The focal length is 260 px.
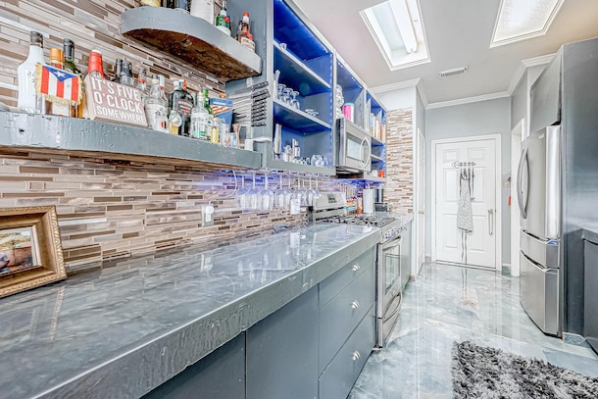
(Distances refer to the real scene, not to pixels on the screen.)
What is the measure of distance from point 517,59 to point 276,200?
11.3ft

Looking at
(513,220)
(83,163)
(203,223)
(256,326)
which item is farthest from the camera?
(513,220)

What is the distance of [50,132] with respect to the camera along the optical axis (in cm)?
68

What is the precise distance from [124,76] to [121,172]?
1.23 feet

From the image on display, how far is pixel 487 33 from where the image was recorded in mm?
2599

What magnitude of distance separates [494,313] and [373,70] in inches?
122

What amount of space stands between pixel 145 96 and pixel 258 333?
960 mm

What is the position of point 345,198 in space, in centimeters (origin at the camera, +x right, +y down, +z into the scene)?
(54, -1, 309)

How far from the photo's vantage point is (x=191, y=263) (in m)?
1.07

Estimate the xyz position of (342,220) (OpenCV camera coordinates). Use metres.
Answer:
(0.43, 0.20, 2.59)

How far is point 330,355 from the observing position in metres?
1.32

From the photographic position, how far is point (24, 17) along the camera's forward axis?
865mm

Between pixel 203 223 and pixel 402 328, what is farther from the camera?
pixel 402 328

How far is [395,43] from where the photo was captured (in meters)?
3.20

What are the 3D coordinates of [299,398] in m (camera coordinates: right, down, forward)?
(0.00, 0.78, 1.05)

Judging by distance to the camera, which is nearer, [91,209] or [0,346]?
[0,346]

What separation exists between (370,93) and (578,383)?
9.57 ft

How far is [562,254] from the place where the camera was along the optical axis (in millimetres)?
2243

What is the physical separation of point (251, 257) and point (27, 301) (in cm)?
69

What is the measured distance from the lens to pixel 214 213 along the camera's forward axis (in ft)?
5.00

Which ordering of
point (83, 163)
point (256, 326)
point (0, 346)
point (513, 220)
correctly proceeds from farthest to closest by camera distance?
point (513, 220), point (83, 163), point (256, 326), point (0, 346)

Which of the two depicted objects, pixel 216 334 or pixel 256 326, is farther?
pixel 256 326

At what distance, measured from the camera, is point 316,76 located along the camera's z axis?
196 cm
